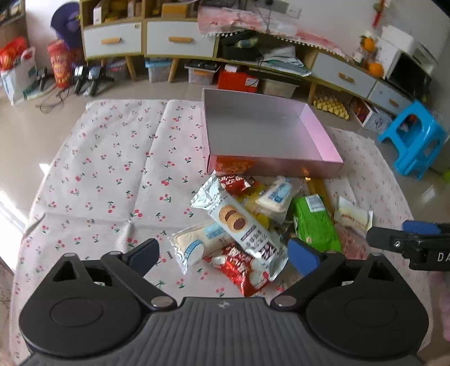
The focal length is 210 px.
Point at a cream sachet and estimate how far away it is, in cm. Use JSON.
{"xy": [352, 215], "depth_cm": 31.6}
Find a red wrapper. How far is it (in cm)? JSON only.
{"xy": [244, 271], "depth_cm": 22.3}
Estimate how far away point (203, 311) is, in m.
0.056
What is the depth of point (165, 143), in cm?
34.8
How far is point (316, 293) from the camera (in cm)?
6.4
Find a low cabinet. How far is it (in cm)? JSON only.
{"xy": [180, 42], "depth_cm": 84.7}
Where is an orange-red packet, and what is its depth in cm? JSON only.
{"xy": [233, 166], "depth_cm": 27.6}
